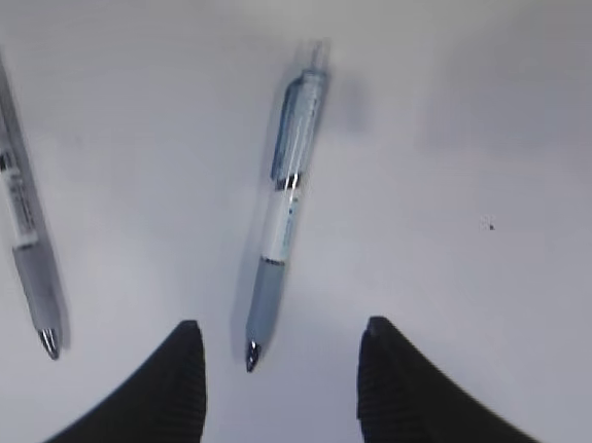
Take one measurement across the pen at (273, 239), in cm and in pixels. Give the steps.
Real span ~ 15.1 cm
Edges: (246, 367), (315, 45)
Span in pixels = sqrt((315 - 246)**2 + (367 - 45)**2) = 329 px
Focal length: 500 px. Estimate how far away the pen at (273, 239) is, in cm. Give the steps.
Depth = focal length * real span / span in pixels = 500 * 15.1 / 329 = 22.9 cm
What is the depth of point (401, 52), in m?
0.22
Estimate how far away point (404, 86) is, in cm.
22.4
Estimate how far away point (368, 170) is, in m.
0.23
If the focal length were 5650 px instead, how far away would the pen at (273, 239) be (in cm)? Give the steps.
Depth = focal length * real span / span in pixels = 5650 * 15.1 / 329 = 259.3 cm
